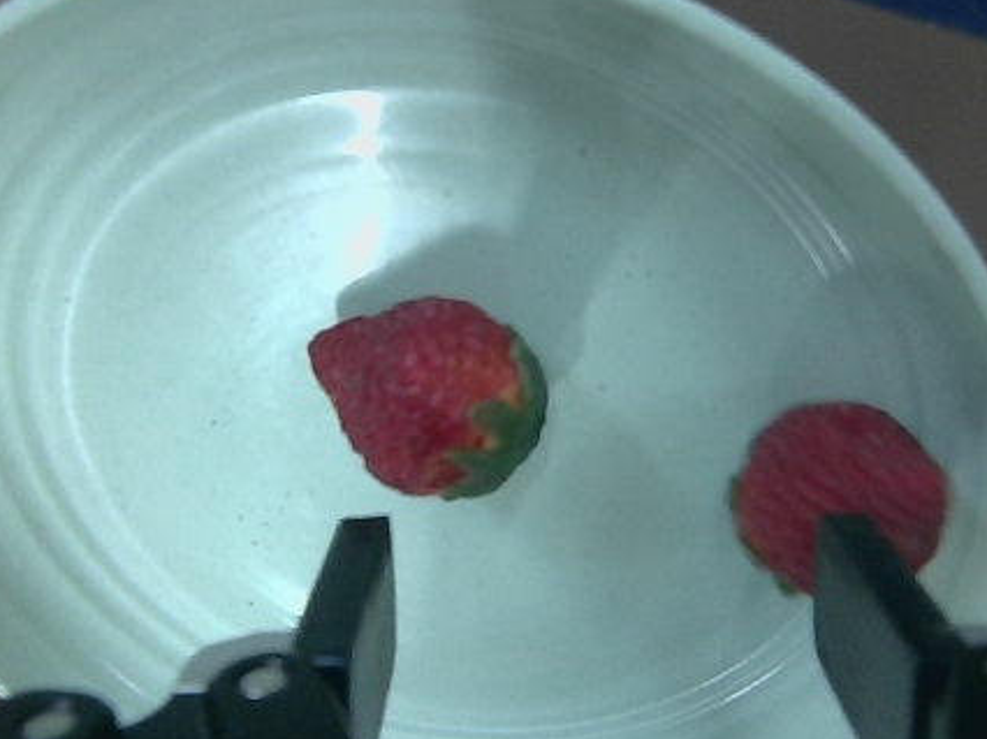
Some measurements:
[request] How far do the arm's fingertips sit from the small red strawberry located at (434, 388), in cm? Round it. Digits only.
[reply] 4
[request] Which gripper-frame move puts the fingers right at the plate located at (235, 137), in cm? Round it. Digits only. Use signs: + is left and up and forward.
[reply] 6, 6, 2
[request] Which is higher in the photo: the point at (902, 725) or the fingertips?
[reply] the fingertips
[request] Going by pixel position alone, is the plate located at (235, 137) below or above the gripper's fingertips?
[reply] above
